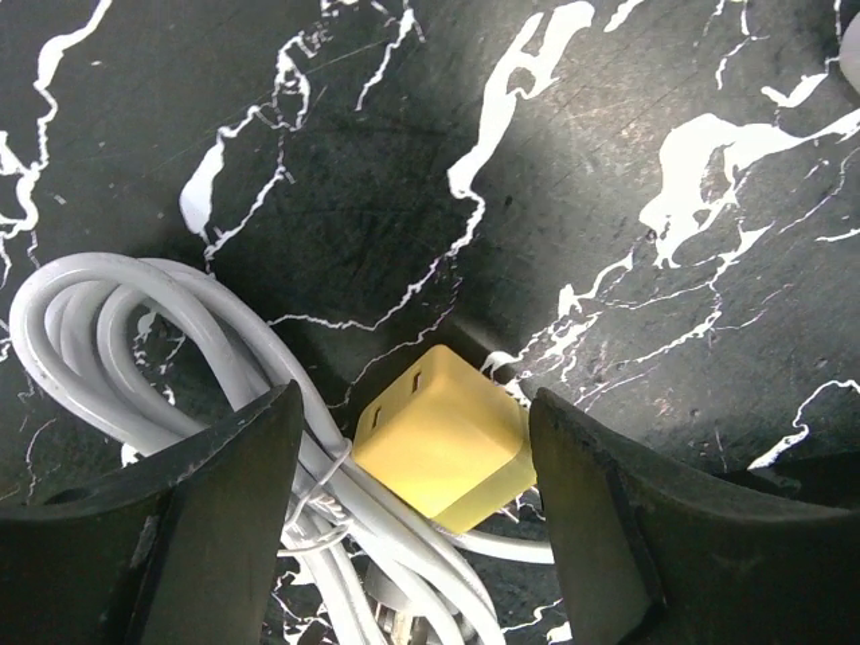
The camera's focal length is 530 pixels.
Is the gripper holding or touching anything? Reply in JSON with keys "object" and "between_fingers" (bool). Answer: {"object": "yellow cube-shaped block with slots", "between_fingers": true}
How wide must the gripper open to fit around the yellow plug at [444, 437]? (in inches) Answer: 1.9 in
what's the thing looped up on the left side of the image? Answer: a coiled grey cable
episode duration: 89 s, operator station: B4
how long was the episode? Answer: The episode lasted 89 s.
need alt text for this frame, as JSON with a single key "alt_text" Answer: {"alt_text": "Wrist camera view of two dark gripper fingers around a yellow cube-shaped object beside a bundled grey cable on a black surface with white marble veins"}
